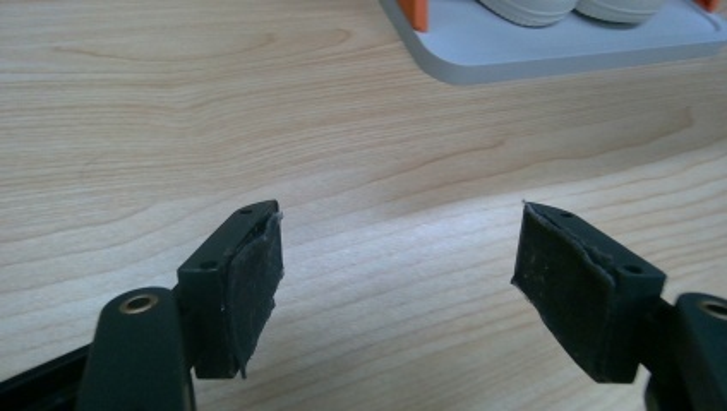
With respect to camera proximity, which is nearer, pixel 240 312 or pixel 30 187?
pixel 240 312

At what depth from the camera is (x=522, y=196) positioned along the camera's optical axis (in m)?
0.165

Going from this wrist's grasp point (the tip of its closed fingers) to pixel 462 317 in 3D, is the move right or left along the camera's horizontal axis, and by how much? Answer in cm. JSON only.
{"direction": "right", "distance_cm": 2.5}

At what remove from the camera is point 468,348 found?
127 mm

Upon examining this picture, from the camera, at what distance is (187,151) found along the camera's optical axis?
5.97 inches

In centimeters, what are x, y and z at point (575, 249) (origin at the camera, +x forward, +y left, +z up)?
(8.0, -4.6, -0.9)

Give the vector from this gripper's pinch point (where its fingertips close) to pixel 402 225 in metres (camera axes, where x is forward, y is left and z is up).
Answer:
(0.035, -0.006, 0.000)

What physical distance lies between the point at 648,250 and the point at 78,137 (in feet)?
0.795

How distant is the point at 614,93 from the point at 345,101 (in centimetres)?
16.2

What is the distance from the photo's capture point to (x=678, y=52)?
243 mm

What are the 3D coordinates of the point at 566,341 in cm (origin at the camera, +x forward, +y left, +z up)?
(8.3, -4.5, -3.0)

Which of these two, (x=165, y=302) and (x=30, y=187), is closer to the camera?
(x=165, y=302)

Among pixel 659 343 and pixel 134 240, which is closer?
pixel 659 343

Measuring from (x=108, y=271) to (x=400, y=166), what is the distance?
115 mm

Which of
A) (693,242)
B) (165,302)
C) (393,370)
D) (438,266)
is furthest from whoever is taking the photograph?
(693,242)

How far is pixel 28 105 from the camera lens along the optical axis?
15.2cm

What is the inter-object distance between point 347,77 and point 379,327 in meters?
0.125

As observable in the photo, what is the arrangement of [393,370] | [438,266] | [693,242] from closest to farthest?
1. [393,370]
2. [438,266]
3. [693,242]

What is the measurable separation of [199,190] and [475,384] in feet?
0.396

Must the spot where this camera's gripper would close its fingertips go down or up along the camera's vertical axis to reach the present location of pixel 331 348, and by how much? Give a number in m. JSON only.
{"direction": "down", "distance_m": 0.039}

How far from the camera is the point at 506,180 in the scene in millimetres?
169

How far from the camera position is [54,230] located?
12.7 centimetres

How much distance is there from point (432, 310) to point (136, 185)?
0.393 ft

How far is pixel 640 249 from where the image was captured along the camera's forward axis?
159 mm

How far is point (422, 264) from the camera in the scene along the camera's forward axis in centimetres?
14.1

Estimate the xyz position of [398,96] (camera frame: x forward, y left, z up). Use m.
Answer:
(0.187, -0.018, 0.055)

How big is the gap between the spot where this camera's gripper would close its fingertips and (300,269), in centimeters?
4.0
